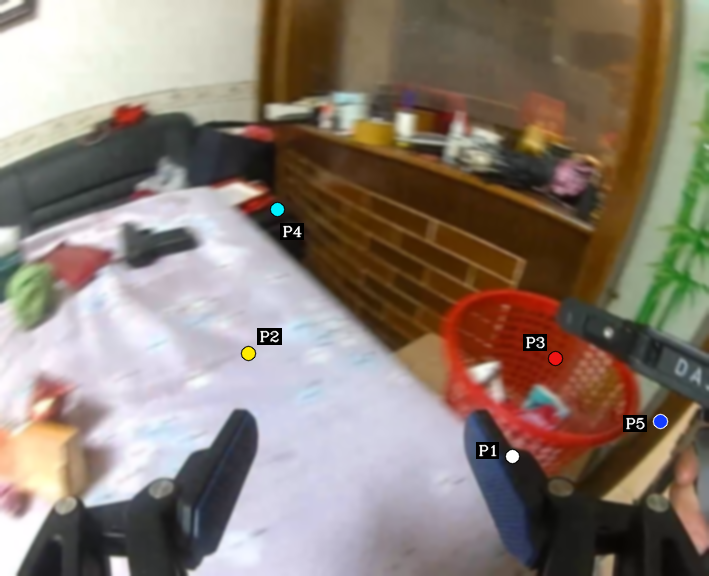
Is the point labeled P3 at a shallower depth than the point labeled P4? yes
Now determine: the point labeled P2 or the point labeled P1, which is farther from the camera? the point labeled P2
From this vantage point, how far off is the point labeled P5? ~40.8 centimeters
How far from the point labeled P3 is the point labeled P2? ~34.4 centimeters
